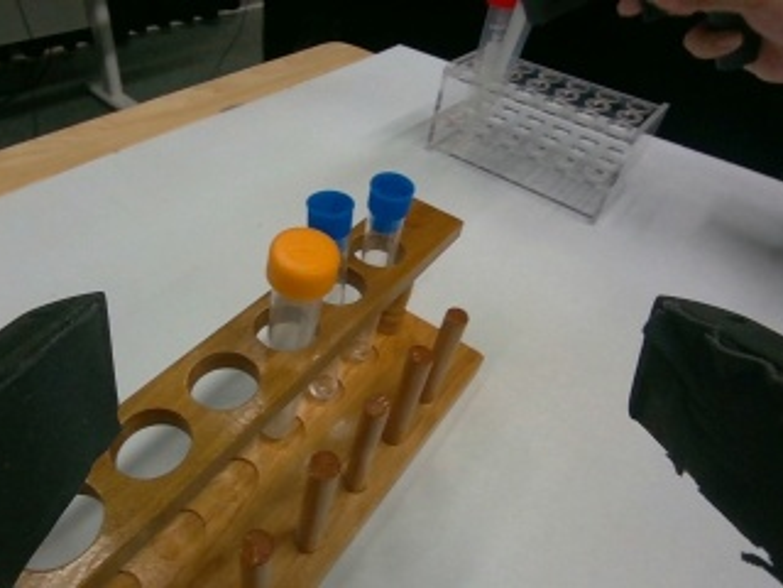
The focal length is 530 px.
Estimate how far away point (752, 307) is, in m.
0.349
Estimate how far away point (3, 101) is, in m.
1.709
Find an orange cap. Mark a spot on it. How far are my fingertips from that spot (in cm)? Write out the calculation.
Where the fingertips would meet: pixel (368, 330), depth ≈ 11.4 cm
Orange cap: pixel (302, 265), depth ≈ 15.2 cm
Forward = object depth - fingertip depth = 15.2 - 11.4 = 3.8 cm
Right of the fingertips ≈ -1.6 cm
Down from the fingertips ≈ -1.6 cm
Straight-line distance = √(forward² + right² + down²) = √(3.8² + (-1.6)² + (-1.6)²) = 4.4 cm
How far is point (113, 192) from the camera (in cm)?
38.3
